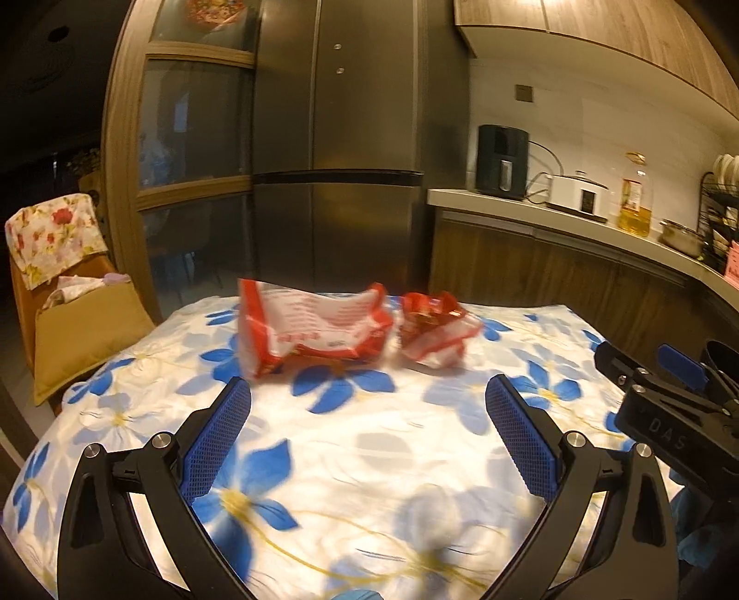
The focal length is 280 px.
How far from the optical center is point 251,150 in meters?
1.007

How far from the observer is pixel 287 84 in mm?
791

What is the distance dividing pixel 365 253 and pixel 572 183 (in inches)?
31.91

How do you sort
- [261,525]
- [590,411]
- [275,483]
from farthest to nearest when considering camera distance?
[590,411]
[275,483]
[261,525]

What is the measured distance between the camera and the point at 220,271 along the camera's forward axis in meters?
1.159

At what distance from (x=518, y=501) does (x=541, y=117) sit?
146.9cm

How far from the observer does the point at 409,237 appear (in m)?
0.811

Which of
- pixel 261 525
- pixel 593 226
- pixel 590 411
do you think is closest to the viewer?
pixel 261 525

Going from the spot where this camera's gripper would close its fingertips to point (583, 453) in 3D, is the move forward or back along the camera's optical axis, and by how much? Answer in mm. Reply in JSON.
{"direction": "back", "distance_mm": 77}

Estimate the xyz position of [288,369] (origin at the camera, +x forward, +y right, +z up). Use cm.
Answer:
(27.2, -7.9, -6.7)

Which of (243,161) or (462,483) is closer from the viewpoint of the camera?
(462,483)

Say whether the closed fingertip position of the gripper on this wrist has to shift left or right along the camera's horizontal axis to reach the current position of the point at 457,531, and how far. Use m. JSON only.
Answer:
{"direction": "right", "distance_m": 0.057}

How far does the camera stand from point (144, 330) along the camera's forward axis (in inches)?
22.07

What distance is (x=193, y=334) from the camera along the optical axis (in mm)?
326

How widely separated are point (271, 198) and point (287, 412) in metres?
1.007

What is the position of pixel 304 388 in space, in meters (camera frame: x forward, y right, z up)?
(0.251, -0.059, -0.080)

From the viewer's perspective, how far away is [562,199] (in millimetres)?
831

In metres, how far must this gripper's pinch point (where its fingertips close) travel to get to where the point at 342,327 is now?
0.143

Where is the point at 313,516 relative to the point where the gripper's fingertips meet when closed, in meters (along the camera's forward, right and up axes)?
(0.008, -0.034, -0.099)

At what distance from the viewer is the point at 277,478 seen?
6.32 inches

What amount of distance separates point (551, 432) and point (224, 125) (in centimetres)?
134.6

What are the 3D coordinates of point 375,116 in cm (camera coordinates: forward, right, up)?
(70.3, 2.1, 53.9)

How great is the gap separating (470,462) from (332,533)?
113 mm

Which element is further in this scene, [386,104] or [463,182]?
[463,182]

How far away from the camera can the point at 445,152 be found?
2.976 feet

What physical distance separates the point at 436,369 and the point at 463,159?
3.869 feet

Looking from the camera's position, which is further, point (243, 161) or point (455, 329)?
point (243, 161)
